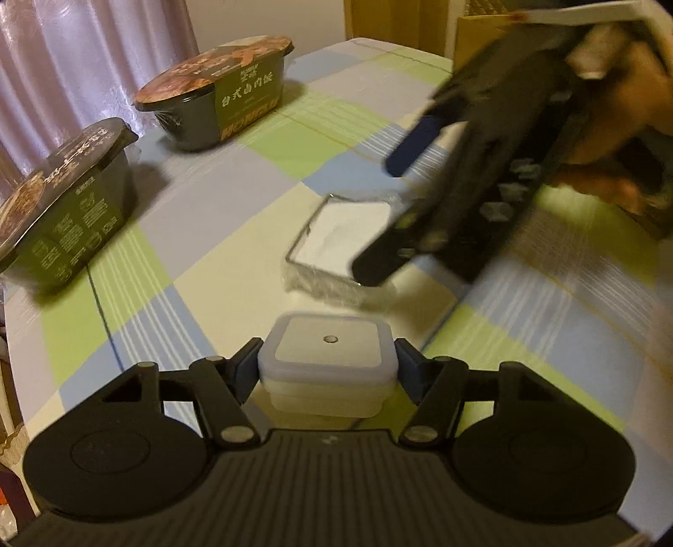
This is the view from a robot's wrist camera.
**When you look at this photo, can you tell me which of the two, the spot at pixel (100, 210) or the cardboard box @ (475, 42), is positioned farther away from the camera that took it? Write n/a for anything that's not in the picture.**
the cardboard box @ (475, 42)

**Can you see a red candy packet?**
no

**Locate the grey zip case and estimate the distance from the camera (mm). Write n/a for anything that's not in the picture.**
n/a

**Give a pixel on the checked tablecloth, and its distance along the optical axis in mm. Write n/a for anything that's not in the picture.**
(236, 219), 258 millimetres

